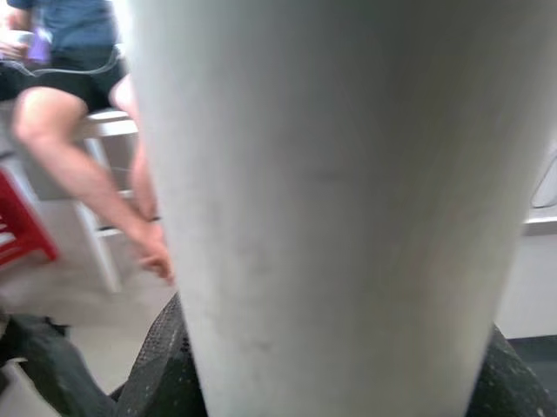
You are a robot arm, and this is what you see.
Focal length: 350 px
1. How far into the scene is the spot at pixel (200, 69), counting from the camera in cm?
4.2 centimetres
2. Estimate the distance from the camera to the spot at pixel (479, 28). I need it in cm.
3.9 centimetres
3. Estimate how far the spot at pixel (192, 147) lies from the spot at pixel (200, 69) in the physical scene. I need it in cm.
1.0 centimetres
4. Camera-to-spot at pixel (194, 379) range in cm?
6.3 centimetres
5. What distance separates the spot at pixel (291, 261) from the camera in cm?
5.1 centimetres
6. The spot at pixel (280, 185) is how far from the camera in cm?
4.7 centimetres
